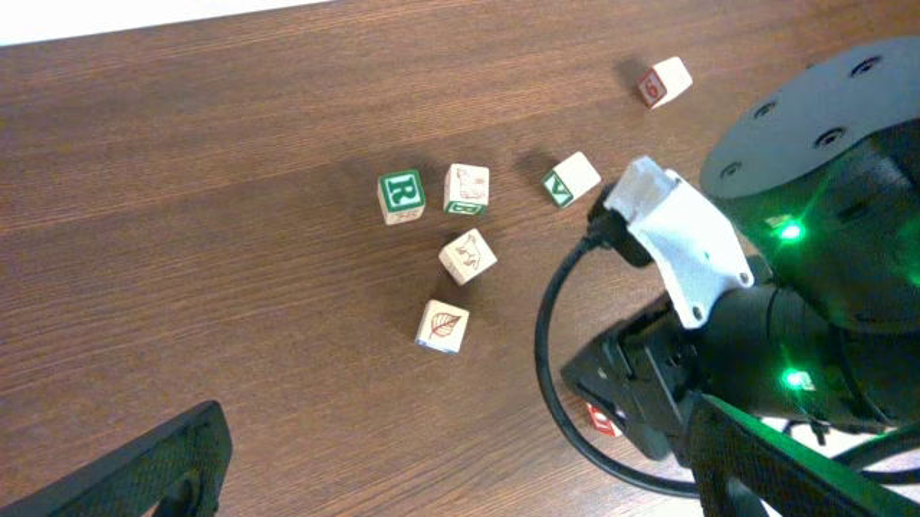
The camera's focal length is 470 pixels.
Is the gripper lined up with the green-marked cube at (400, 193) to within 0.04 metres?
=> no
Robot, how far forward along the gripper's pointing direction is the green-marked cube at (400, 193) from your fingertips? Roughly is fine.
=> 0.26 metres
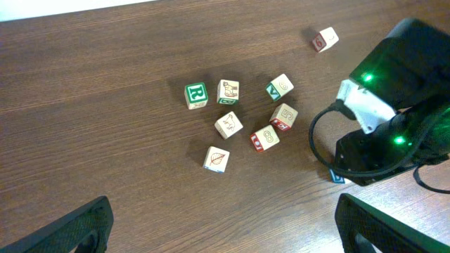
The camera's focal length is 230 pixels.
Robot, how far forward along the gripper's pointing direction is the green-marked cube at (195, 95) from your fingertips? Roughly is fine.
=> 0.26 metres
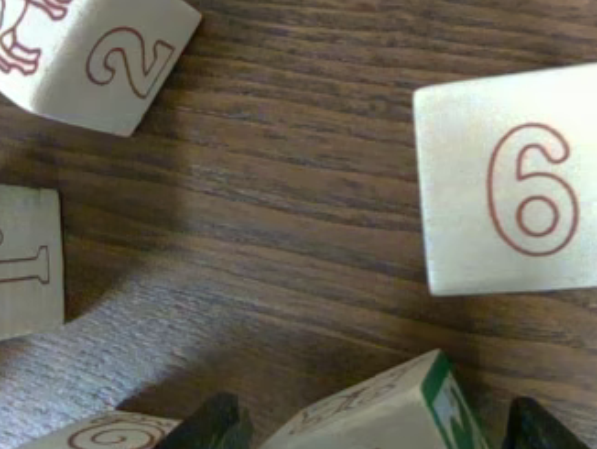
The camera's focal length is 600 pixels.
Robot, how far forward along the gripper's pointing direction is the horse block at (55, 19) from your fingertips? Roughly is fine.
=> 0.03 metres
